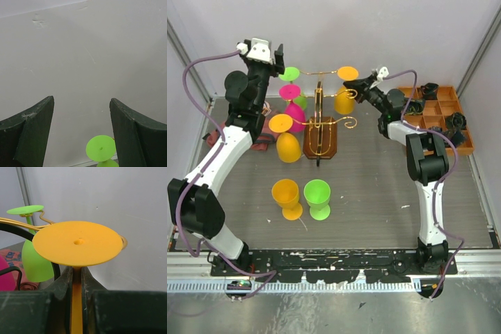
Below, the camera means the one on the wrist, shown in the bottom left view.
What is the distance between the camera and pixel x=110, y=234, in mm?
The depth of pixel x=110, y=234 is 123 millimeters.

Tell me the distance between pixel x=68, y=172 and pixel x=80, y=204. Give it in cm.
The 3D distance between pixel x=68, y=172 and pixel x=80, y=204 comes to 9.5 centimeters.

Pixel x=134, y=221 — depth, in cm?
Along the camera's viewing axis, pixel x=134, y=221 is 27.9 centimeters out.

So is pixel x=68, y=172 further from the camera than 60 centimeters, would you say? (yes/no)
no

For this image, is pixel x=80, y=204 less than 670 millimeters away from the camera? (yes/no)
yes

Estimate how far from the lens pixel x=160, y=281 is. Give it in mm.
Seen from the camera, pixel x=160, y=281 lies at a depth of 279 millimeters.

